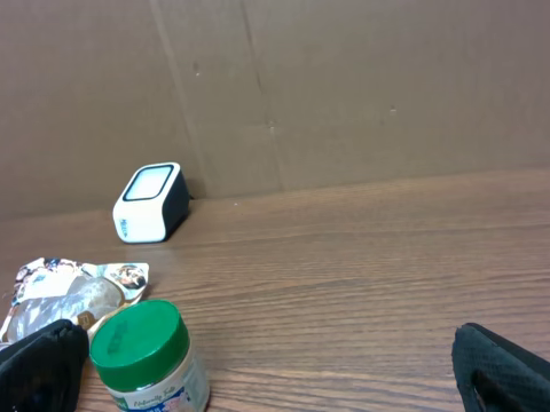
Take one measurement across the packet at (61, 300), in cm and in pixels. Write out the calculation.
Physical size ≈ 13.3 cm
Endpoints: (13, 300), (138, 300)
Size in the image = 138 - 13 = 125 px
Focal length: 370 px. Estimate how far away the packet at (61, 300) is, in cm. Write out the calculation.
Distance = focal length · physical size / size in the image = 370 · 13.3 / 125 = 39.4 cm
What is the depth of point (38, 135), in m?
0.739
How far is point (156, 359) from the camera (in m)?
0.248
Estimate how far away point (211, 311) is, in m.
0.402
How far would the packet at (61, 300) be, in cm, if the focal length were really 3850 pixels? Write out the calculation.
Distance = focal length · physical size / size in the image = 3850 · 13.3 / 125 = 409.6 cm
